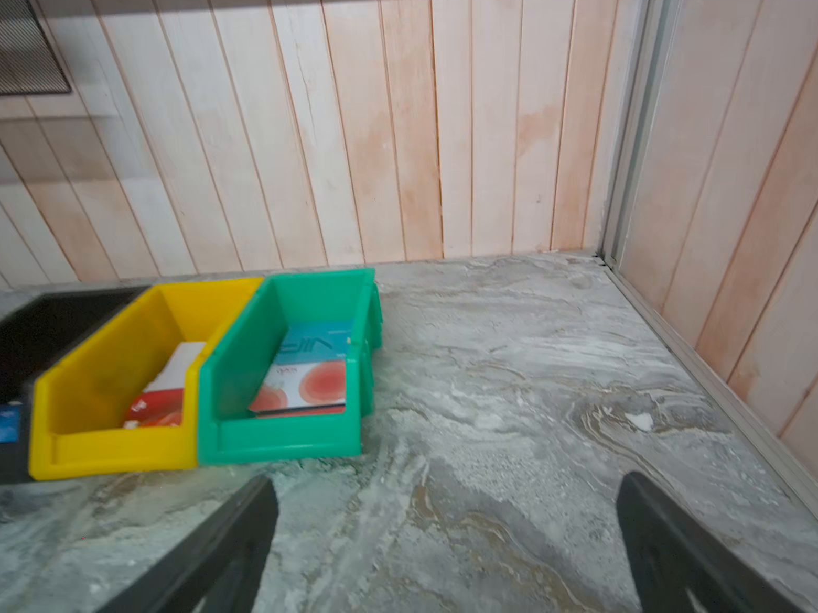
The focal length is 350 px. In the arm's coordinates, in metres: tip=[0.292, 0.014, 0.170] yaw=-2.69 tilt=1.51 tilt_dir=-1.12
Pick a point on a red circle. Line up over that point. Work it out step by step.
Red circle: pixel (305, 389)
Going straight down, the gripper lands: below the image
Gap right in the image ≈ -0.135 m
Gap up in the image ≈ 0.185 m
Image right, in the arm's axes = (cos(yaw), sin(yaw)) = (cos(-2.69), sin(-2.69)) = (-0.900, -0.436)
Image up, in the arm's axes = (-sin(yaw), cos(yaw)) = (0.436, -0.900)
Move = gap right × image right + gap up × image up = -0.135 × (-0.900, -0.436) + 0.185 × (0.436, -0.900) = (0.202, -0.108) m
Target = tip + move = (0.292, 0.014) + (0.202, -0.108) = (0.494, -0.094) m
Distance to move = √(0.202² + (-0.108)²) = 0.229 m
Lined up before the move (within 0.02 m)? 0.229 ≥ 0.02, so no
